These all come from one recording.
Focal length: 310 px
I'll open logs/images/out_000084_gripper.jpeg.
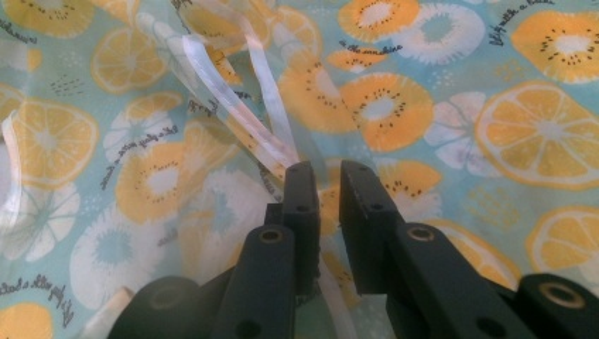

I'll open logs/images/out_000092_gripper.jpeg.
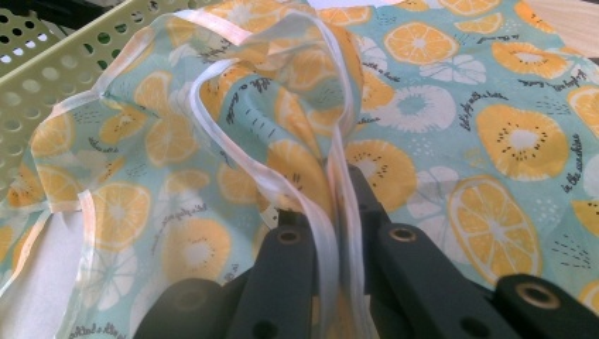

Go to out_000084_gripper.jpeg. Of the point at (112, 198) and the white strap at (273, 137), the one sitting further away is the point at (112, 198).
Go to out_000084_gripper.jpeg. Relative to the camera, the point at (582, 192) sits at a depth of 103 millimeters.
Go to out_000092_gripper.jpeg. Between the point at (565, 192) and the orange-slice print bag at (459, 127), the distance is 66 millimeters.
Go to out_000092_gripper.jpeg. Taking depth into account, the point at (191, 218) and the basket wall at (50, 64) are 148 millimeters apart.
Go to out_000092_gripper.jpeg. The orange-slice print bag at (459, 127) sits 200 millimeters from the camera.
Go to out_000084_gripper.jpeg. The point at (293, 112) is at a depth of 130 millimeters.
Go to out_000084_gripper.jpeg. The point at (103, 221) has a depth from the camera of 142 millimeters.
